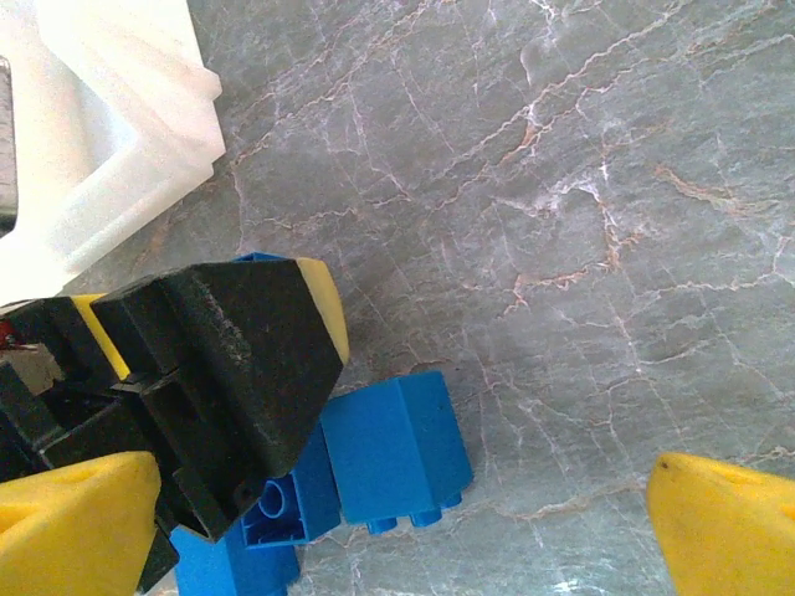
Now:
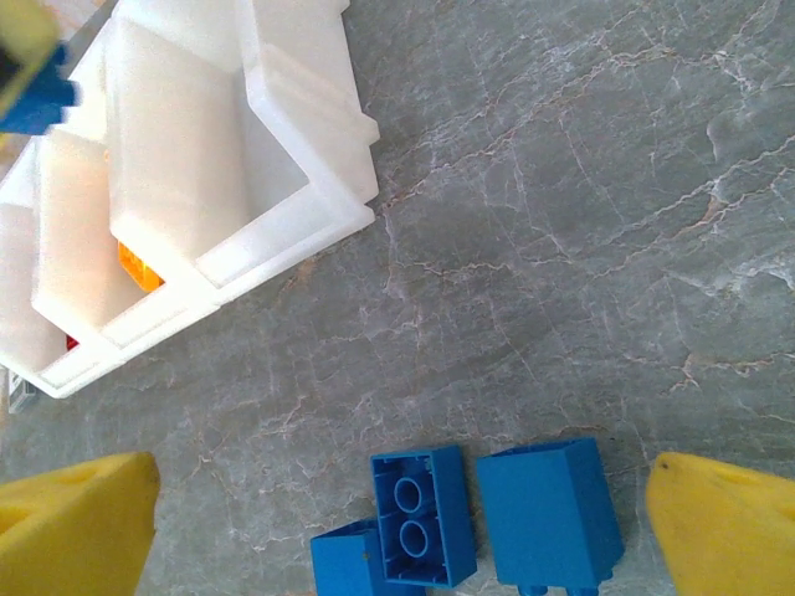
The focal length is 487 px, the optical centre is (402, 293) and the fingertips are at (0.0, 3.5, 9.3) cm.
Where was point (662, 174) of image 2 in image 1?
[485, 104]
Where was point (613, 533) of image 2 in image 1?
[460, 460]
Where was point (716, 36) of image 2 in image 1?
out of view
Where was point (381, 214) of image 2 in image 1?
[230, 172]
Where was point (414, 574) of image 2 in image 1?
[274, 536]
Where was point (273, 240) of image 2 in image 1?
[106, 204]
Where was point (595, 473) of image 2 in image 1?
[442, 406]
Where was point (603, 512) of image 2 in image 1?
[450, 442]
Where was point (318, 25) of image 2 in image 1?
out of view
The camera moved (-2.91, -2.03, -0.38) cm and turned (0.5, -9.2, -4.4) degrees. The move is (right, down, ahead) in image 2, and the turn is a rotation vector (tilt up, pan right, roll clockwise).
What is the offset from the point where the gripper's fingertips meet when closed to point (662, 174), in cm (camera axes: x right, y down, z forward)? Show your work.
In image 1: (485, 104)
Lens distortion: small
With the camera's turn undone = (485, 104) rotated by (-0.5, 9.2, 4.4) degrees = (583, 111)
Disparity in x = 583 - 662 = -79 px
Pixels from centre = 583 - 402 = 181 px
Depth = (focal length * move right - pixels from centre * move ahead) / disparity = (487 * (-2.91) - 181 * (-0.38)) / (-79) = (-1417.17 - (-68.78)) / (-79) = -1348.39 / (-79) = 17.1 cm
Right of the camera = (x - centre x) * depth / focal length = (662 - 402) * 17.1 / 487 = 9.1 cm
Down from the camera = (y - centre y) * depth / focal length = (174 - 293) * 17.1 / 487 = -4.2 cm
From the fingertips = (right, down, depth) - fingertips = (9.1, -4.2, 17.1) - (0.0, 3.5, 9.3) = (9.1, -7.7, 7.8) cm
Between the fingers? no
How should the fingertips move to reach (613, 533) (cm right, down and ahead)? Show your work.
In image 1: (460, 460)
Lens distortion: small
With the camera's turn undone = (460, 460) rotated by (-0.5, 9.2, 4.4) degrees = (528, 477)
Disparity in x = 528 - 613 = -85 px
Pixels from centre = 528 - 402 = 126 px
Depth = (focal length * move right - pixels from centre * move ahead) / disparity = (487 * (-2.91) - 126 * (-0.38)) / (-85) = (-1417.17 - (-47.88)) / (-85) = -1369.29 / (-85) = 16.1 cm
Right of the camera = (x - centre x) * depth / focal length = (613 - 402) * 16.1 / 487 = 7.0 cm
Down from the camera = (y - centre y) * depth / focal length = (533 - 293) * 16.1 / 487 = 7.9 cm
From the fingertips = (right, down, depth) - fingertips = (7.0, 7.9, 16.1) - (0.0, 3.5, 9.3) = (7.0, 4.4, 6.8) cm
Between the fingers? no
